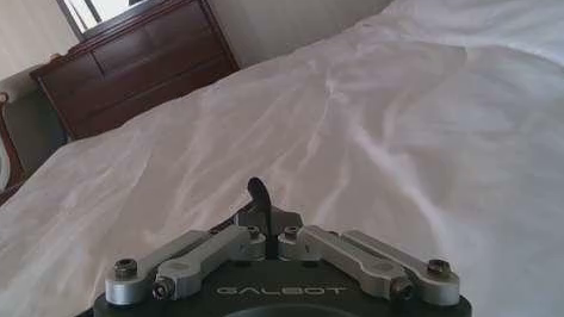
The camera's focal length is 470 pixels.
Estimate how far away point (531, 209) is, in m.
0.365
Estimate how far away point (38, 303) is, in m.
0.580
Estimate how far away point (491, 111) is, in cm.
51.9
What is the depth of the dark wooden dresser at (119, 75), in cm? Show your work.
Actual size ≈ 112.2 cm
Edge pixels: (55, 108), (218, 27)
Size in pixels = sqrt((218 - 55)^2 + (108 - 27)^2) = 182 px
Distance from the camera = focal length * actual size / size in pixels = 470 * 112.2 / 182 = 289.7 cm
